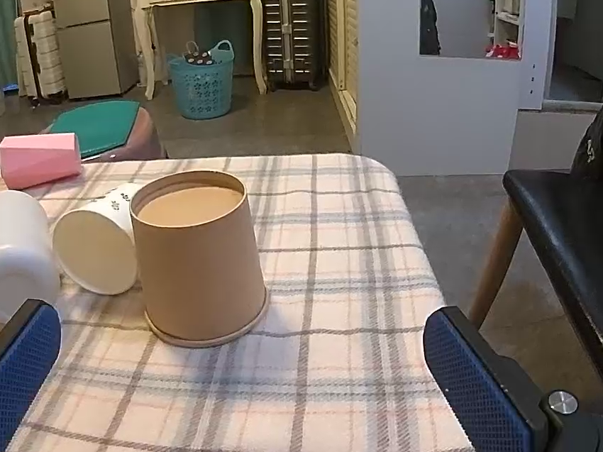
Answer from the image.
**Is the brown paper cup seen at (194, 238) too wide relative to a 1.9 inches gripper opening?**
yes

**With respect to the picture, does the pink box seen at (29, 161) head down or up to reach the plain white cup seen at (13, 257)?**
down

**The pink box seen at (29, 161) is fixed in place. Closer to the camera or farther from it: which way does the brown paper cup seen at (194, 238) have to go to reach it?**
farther

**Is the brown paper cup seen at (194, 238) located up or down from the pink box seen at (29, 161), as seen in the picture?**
down

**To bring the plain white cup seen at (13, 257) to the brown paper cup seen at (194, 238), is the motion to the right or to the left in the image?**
right

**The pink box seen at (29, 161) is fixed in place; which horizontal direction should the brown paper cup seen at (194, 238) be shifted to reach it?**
left

